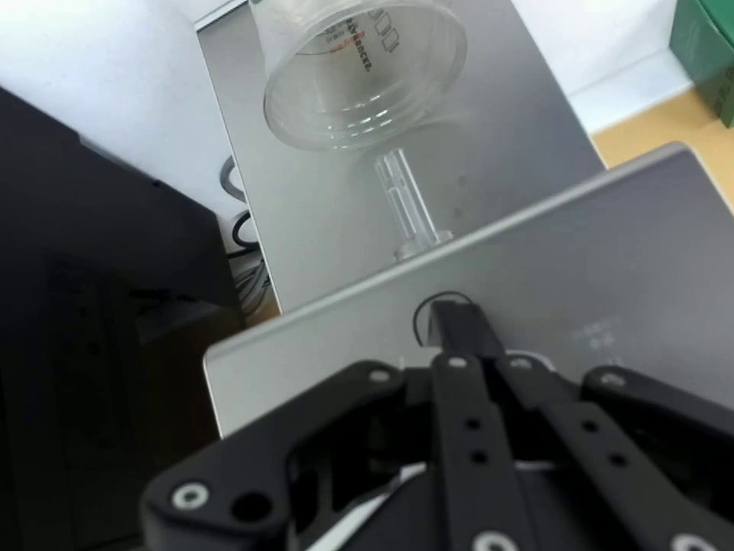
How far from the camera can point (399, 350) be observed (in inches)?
7.36

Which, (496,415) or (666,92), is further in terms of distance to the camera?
(666,92)

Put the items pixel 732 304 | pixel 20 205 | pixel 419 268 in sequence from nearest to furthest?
pixel 732 304, pixel 419 268, pixel 20 205

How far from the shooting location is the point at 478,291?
0.184 meters

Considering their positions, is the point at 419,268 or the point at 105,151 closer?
the point at 419,268

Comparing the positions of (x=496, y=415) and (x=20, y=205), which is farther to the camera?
(x=20, y=205)

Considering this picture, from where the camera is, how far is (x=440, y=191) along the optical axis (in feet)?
0.965

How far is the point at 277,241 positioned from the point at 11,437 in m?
0.165

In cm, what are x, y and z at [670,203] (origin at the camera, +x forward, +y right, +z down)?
(17.1, 9.2, -2.2)

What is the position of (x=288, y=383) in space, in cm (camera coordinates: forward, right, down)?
(19.6, -2.8, 3.8)

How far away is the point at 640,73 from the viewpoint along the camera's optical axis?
24.86 inches

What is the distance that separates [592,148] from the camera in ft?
0.892

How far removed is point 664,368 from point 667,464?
5.6cm

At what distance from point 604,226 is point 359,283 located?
82 mm

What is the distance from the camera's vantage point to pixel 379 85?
0.984ft

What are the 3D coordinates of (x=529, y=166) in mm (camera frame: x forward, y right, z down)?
(282, 81, -54)

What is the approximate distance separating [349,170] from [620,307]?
0.589ft

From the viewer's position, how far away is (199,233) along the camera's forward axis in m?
0.564

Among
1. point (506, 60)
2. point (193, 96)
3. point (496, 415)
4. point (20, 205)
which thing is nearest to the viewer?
point (496, 415)

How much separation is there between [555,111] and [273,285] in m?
0.172

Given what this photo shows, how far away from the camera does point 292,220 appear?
31.5 centimetres

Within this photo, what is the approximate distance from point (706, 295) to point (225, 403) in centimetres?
15.8

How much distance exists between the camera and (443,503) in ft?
0.251
